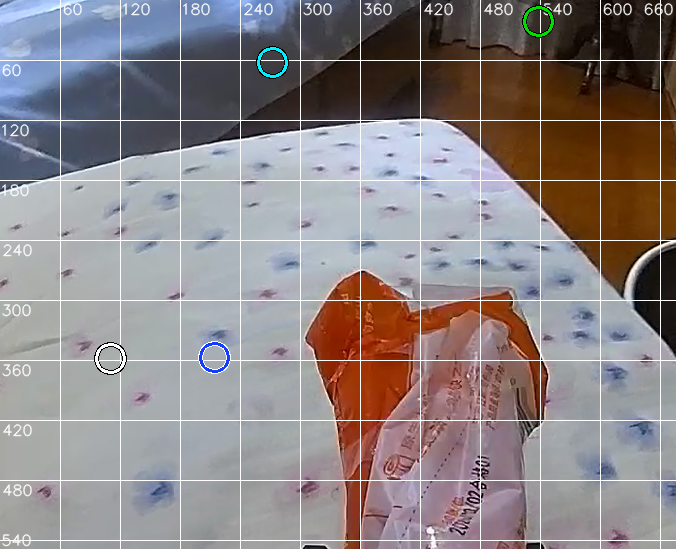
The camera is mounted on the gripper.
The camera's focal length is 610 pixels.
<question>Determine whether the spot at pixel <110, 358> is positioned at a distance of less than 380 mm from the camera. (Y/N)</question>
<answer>Y</answer>
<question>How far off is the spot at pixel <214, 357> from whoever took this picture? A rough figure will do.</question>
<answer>Looking through the camera, the spot at pixel <214, 357> is about 228 mm away.</answer>
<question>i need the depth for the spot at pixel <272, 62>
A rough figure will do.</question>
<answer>Looking through the camera, the spot at pixel <272, 62> is about 967 mm away.</answer>
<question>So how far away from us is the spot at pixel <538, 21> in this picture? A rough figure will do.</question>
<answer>Measured from the camera, the spot at pixel <538, 21> is 2329 mm away.</answer>
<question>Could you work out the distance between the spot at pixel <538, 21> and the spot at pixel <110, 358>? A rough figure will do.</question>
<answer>The real-world distance between the spot at pixel <538, 21> and the spot at pixel <110, 358> is approximately 2548 mm.</answer>
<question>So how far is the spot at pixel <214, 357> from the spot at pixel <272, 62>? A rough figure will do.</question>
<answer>In the real scene, the spot at pixel <214, 357> and the spot at pixel <272, 62> are separated by 836 mm, point to point.</answer>
